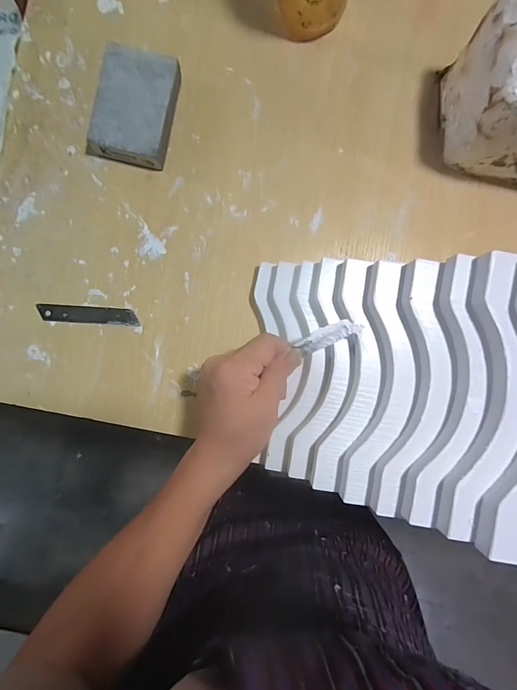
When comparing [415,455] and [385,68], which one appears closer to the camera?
[415,455]

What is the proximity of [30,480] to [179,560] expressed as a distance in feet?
4.431

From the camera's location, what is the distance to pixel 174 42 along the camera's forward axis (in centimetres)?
37.2

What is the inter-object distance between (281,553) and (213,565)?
0.090 m

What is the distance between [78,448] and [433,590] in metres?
1.447

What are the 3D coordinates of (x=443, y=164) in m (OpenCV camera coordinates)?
(0.196, -0.191, 0.369)

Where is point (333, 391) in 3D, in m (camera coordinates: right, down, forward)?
(0.066, 0.041, 0.303)

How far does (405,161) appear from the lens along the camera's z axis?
14.63 inches

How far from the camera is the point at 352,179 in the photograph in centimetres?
36.8

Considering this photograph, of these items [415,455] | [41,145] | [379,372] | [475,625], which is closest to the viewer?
[415,455]

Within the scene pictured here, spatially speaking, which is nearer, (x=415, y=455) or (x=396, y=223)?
(x=415, y=455)

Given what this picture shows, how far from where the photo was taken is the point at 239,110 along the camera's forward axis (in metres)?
0.371

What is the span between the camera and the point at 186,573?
0.425 m

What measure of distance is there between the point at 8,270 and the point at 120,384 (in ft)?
0.526

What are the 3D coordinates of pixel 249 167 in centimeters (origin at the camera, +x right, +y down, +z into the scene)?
(-0.9, -18.4, 36.8)

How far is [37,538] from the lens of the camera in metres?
1.307

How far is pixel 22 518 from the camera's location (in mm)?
1318

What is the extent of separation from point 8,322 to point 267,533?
422 mm

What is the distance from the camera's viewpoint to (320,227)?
366 mm

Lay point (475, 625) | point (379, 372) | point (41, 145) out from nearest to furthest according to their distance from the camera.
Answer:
point (379, 372) < point (41, 145) < point (475, 625)

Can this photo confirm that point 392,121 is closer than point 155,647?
No

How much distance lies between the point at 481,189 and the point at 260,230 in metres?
0.244

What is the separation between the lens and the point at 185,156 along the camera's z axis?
36.6 cm
